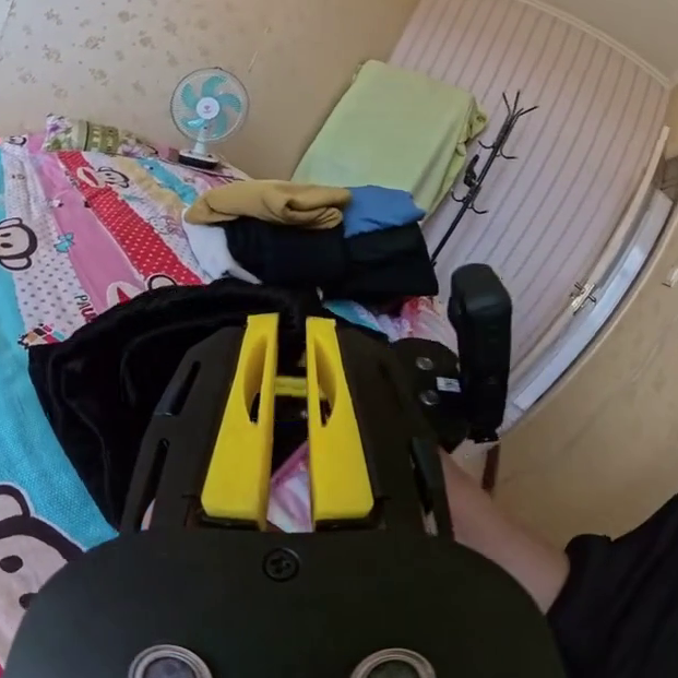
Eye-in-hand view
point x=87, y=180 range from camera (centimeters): 63.6
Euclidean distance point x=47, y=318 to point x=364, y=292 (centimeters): 60.7
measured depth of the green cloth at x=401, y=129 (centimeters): 170.7
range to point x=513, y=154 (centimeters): 170.3
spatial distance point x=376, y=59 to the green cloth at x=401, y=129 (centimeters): 74.4
